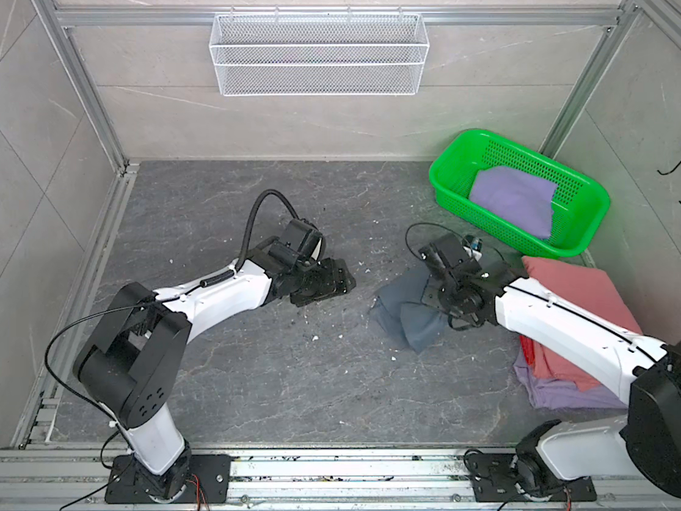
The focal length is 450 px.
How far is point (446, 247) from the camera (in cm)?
68.4
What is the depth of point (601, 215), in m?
0.993
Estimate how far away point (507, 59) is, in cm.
103.2
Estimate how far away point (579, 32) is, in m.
0.984
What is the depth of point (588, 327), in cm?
50.4
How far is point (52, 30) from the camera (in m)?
0.929
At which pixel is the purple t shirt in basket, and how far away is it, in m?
(522, 202), 1.107 m
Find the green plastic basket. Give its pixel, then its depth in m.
(581, 202), 1.071 m
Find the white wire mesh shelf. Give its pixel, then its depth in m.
(245, 62), 0.952 m
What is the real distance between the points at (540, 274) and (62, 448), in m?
0.976
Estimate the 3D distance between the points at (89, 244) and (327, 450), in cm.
74.6
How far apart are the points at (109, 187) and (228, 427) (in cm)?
74.6
